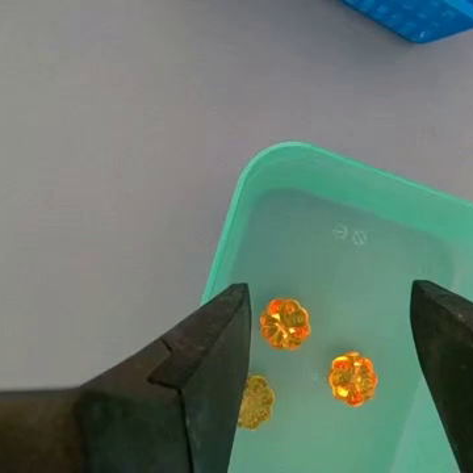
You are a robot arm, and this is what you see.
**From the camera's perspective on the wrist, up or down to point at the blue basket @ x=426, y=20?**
Up.

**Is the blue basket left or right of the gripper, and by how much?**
Right: 4.6 cm.

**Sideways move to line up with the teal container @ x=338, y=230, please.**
Right: 1.3 cm.

